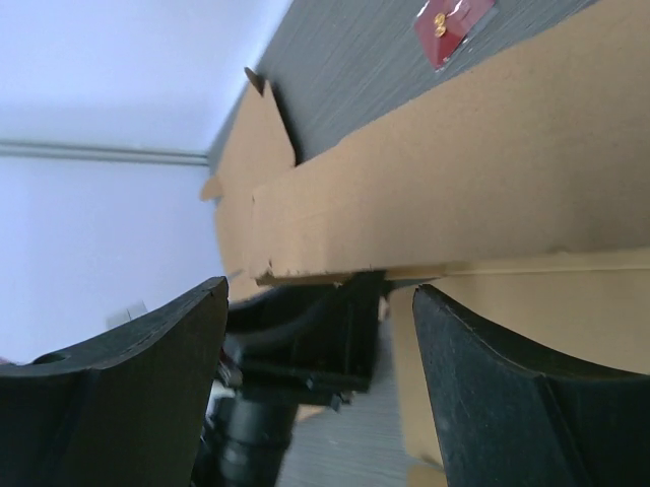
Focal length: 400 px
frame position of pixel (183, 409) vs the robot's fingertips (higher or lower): lower
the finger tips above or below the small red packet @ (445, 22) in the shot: below
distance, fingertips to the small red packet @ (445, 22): 30.2 cm
